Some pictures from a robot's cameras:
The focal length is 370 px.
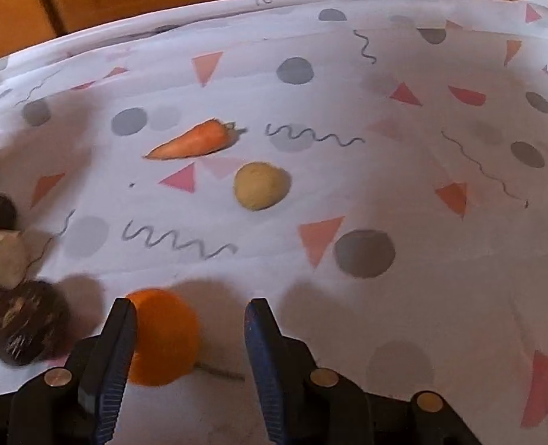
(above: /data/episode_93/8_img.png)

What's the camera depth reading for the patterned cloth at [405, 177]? Around 21.2cm.
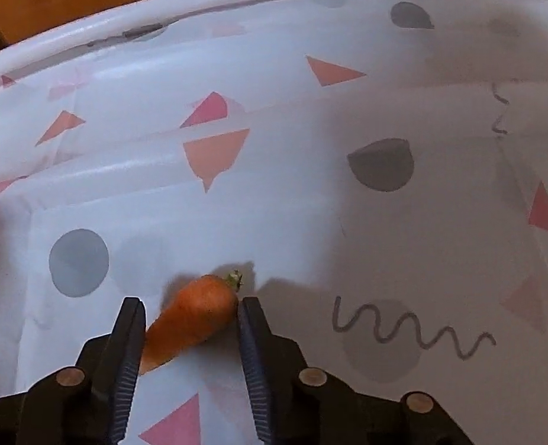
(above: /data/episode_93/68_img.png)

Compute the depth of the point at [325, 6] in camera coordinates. It's roughly 20.6cm from the lens.
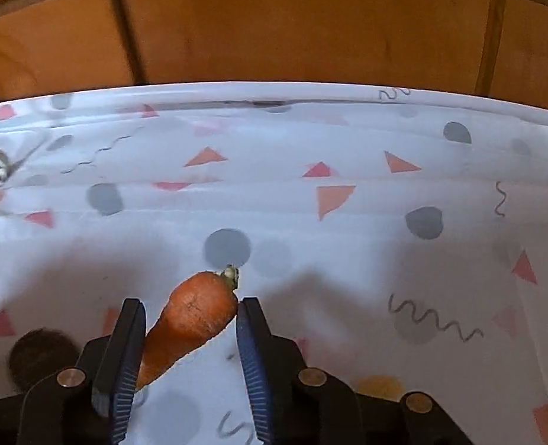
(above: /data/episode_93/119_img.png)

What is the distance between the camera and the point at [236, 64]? Close to 34.8cm.
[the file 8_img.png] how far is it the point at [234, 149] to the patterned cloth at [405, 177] Around 11.2cm, point to point.
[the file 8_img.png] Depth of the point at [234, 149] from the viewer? Approximately 23.9cm.
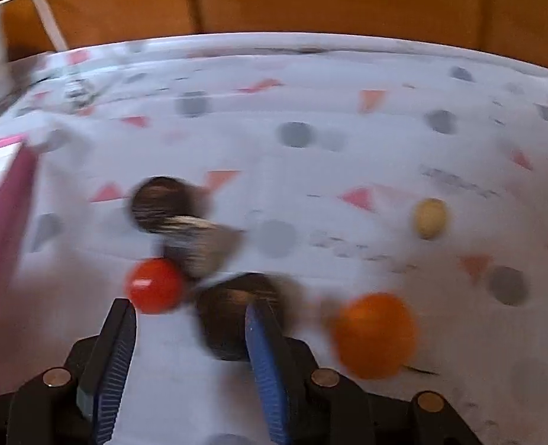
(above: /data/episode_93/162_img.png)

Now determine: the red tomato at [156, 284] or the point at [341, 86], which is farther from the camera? That would be the point at [341, 86].
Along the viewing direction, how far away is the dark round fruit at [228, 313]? I'd estimate 16.3cm.
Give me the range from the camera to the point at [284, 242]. 22.7cm.
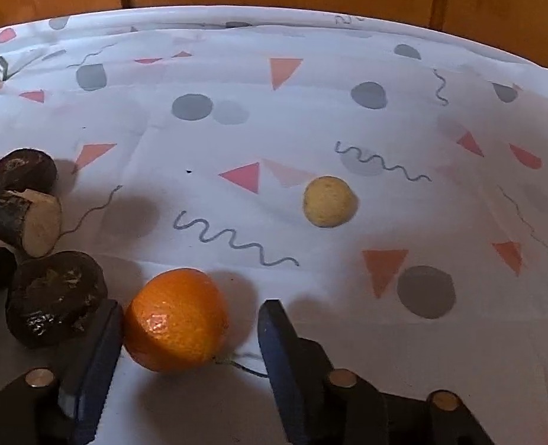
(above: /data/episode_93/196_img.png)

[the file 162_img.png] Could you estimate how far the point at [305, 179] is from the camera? 26.8cm.
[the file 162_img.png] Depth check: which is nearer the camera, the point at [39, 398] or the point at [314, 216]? I'd say the point at [39, 398].
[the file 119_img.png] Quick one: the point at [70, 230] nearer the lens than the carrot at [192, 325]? no
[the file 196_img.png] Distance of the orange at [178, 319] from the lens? I'd estimate 10.7cm.
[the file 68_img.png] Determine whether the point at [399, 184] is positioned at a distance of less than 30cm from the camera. yes
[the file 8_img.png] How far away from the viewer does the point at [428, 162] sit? The camera is 21.9cm from the point at [428, 162].
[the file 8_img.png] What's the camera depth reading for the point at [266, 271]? Approximately 17.5cm.
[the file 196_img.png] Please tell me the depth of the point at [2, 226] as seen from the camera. Approximately 13.7cm.
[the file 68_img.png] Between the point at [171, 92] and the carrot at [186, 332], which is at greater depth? It would be the point at [171, 92].
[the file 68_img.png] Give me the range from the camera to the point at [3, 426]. Close to 5.3cm.
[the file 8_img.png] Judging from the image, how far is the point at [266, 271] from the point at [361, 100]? I get 16.2cm.
